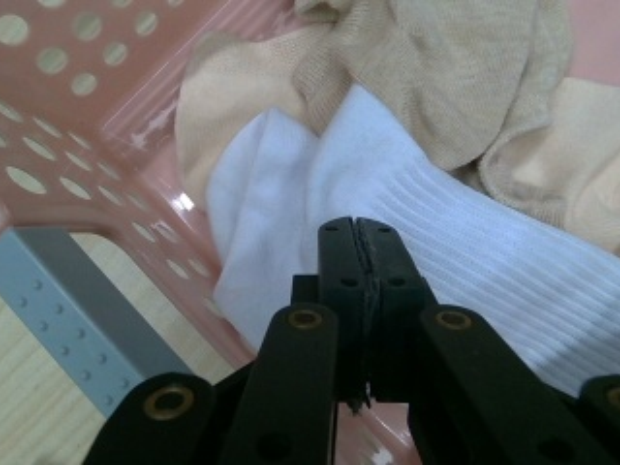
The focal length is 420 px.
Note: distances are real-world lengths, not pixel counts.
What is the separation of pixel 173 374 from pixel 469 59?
0.397ft

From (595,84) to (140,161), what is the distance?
0.17 meters

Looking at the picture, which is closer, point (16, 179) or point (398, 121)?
point (16, 179)

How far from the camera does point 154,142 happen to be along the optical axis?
0.535ft

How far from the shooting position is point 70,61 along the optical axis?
0.14 m

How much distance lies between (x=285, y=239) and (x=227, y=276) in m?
0.02

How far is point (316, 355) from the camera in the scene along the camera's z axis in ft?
0.21

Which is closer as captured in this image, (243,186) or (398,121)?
(398,121)

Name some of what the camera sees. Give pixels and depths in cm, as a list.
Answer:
- white sock (450,262): 10.9 cm

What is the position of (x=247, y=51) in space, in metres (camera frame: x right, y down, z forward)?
(-0.023, -0.067, 0.155)

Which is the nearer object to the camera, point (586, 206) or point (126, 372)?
point (126, 372)

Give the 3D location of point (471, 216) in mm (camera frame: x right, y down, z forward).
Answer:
(46, -5, 119)

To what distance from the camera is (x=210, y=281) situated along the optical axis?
5.46 inches

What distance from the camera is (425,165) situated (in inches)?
4.73

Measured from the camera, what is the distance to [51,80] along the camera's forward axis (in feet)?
0.44

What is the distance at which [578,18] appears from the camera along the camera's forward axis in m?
0.15

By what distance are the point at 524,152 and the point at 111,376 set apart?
136 mm

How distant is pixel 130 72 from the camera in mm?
155
